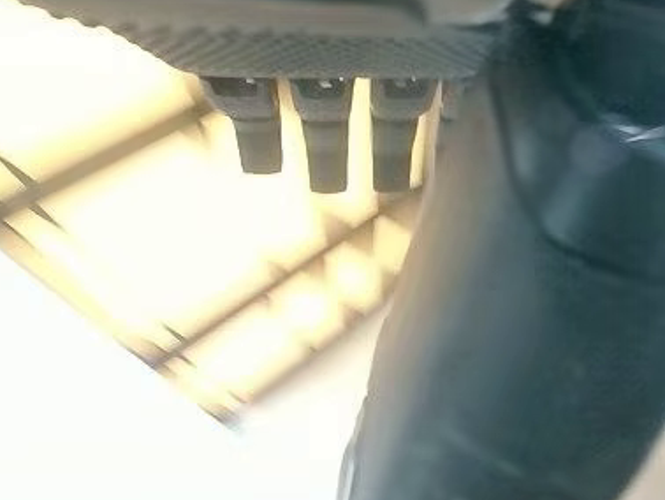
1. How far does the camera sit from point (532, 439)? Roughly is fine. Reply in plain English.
The depth at point (532, 439) is 6cm.
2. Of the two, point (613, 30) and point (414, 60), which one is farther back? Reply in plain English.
As for point (613, 30) and point (414, 60), the farther away is point (414, 60).
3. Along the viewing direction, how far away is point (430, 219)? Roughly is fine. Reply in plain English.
Relative to the camera, point (430, 219) sits at a depth of 7cm.
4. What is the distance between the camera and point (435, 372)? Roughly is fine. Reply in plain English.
The distance between the camera and point (435, 372) comes out to 7cm.
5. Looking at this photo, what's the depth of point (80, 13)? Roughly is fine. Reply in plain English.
The camera sees point (80, 13) at a depth of 6cm.
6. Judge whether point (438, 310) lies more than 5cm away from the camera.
Yep
